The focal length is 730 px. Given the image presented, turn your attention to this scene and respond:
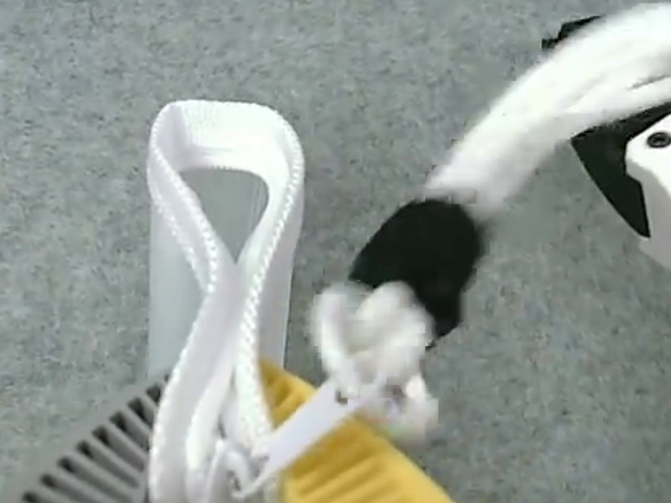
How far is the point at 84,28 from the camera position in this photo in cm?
41.4

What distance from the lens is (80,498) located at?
8.9 cm

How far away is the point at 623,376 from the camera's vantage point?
1.373 feet

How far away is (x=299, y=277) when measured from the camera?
383 millimetres

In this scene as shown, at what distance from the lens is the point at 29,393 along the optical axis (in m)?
0.314

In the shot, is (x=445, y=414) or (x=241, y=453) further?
(x=445, y=414)

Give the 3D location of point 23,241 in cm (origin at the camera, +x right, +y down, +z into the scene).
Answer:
(-15.2, -0.5, 34.5)

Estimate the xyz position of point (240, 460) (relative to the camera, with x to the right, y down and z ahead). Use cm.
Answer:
(-1.4, 3.0, 10.2)

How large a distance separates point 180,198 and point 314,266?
10.15 inches

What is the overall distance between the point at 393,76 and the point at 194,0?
132 mm

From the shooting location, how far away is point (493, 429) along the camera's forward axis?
37.9 centimetres

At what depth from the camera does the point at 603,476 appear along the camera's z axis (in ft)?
1.264

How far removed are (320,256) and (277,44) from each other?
0.478 ft

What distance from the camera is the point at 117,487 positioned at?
91mm

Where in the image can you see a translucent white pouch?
[225,214]

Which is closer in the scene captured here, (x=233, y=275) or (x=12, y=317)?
(x=233, y=275)

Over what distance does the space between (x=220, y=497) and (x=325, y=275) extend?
0.946ft

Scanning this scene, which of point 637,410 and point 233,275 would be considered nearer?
point 233,275
